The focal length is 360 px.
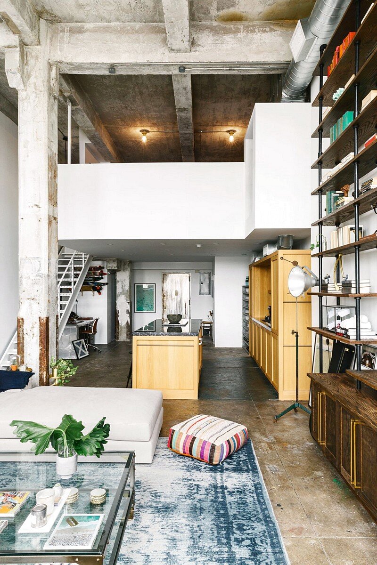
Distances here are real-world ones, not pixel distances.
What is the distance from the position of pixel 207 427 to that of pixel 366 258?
7.73ft

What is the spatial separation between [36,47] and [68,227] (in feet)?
9.01

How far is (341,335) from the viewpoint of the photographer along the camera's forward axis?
11.5 ft

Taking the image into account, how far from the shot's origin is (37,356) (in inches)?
214

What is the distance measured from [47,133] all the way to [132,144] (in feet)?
14.8

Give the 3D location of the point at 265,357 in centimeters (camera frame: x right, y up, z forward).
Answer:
(145, -143, 691)

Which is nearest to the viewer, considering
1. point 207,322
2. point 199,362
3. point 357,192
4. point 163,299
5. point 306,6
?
point 357,192

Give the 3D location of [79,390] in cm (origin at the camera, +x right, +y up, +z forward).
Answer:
(-123, -122, 414)

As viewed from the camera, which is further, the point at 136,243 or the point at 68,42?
the point at 136,243

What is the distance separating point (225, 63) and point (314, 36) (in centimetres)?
164

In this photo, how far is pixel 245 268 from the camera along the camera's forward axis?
1030cm

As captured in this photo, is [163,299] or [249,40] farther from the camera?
[163,299]

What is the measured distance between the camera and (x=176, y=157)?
10.6 meters

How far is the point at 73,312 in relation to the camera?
10.6m

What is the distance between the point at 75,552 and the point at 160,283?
39.2ft

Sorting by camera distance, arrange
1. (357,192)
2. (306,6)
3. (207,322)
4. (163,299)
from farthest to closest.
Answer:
1. (163,299)
2. (207,322)
3. (306,6)
4. (357,192)

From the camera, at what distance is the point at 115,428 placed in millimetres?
3268

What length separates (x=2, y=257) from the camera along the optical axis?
7.32 metres

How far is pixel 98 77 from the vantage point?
6.70 m

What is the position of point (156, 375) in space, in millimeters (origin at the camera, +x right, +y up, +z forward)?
(-500, -1472, 5730)

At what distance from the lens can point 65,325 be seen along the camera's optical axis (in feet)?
29.5

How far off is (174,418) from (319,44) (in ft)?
16.2

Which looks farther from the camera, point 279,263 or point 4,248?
point 4,248
